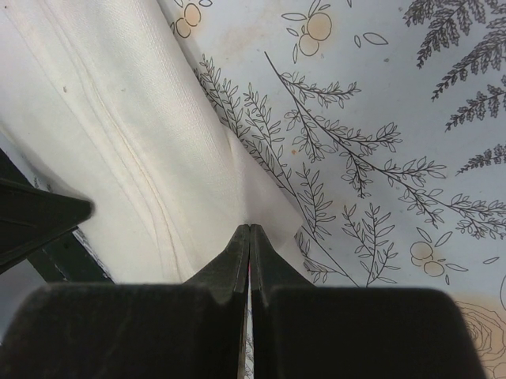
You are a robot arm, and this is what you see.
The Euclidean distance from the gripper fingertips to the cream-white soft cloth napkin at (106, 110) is 0.109 m.
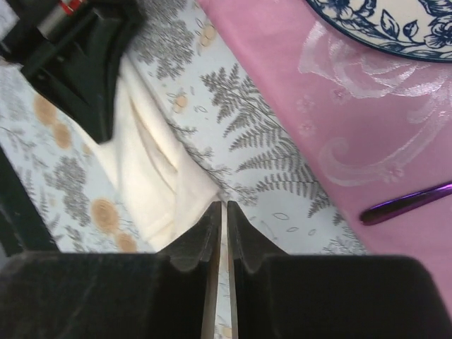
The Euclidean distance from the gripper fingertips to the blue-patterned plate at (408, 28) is 0.141 m.
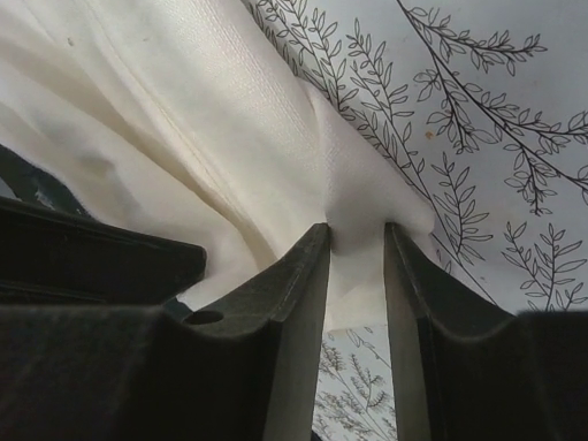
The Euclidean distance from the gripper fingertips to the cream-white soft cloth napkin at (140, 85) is 0.102 m.
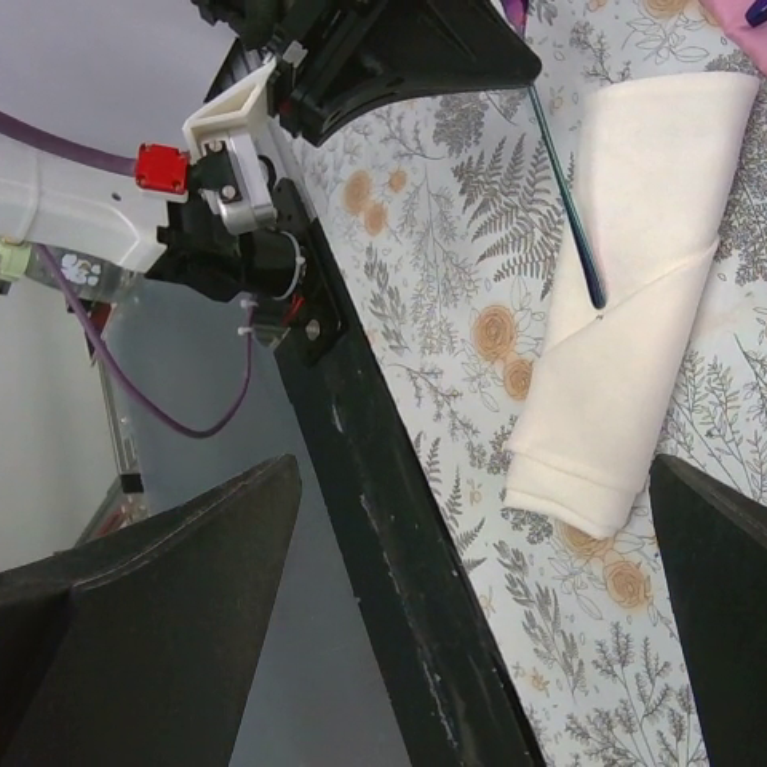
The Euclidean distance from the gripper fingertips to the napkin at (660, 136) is 0.250 m.
